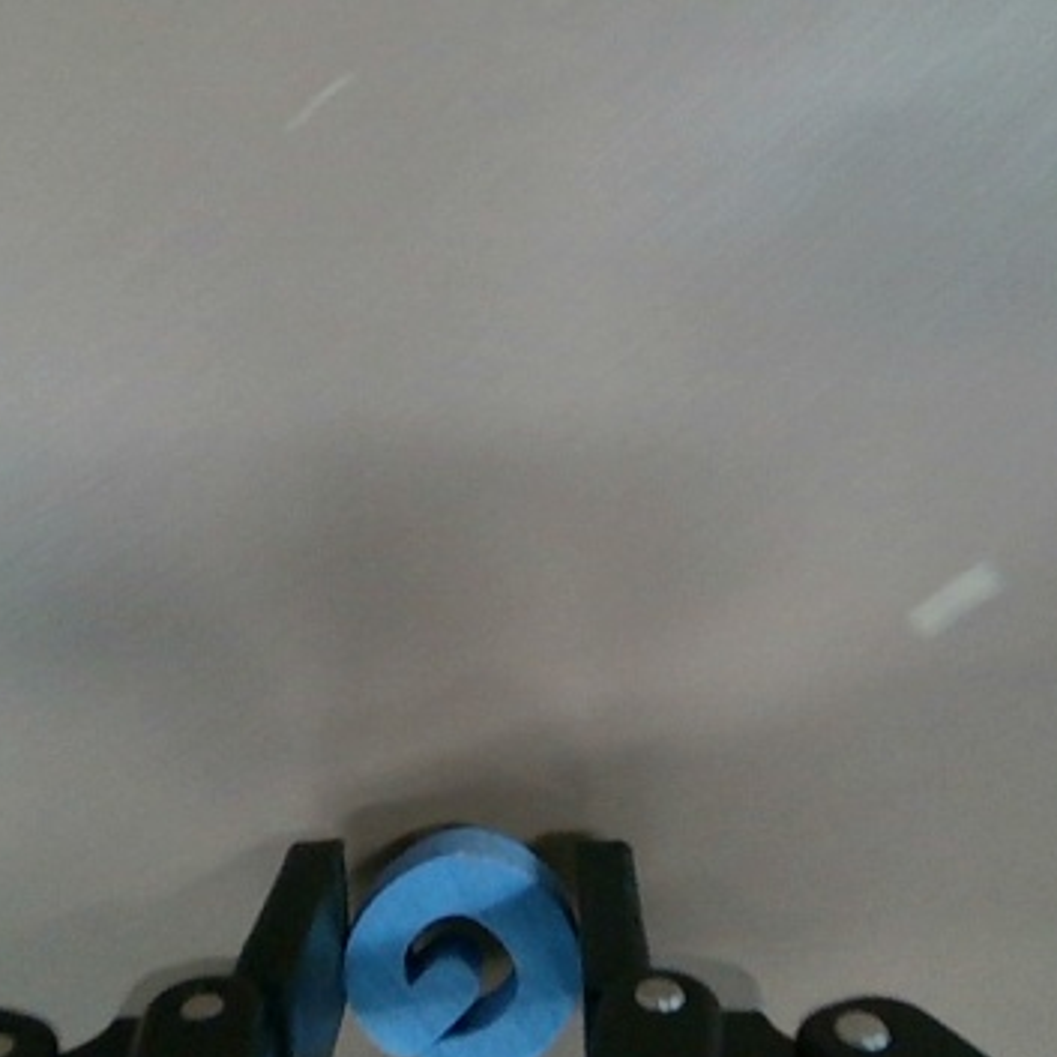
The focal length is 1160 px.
Prompt: How wide does the hand have to open to take the blue curled letter?
Response: 2.9 centimeters

Prompt: Need depth of the blue curled letter from the camera.
Response: 14.5 centimeters

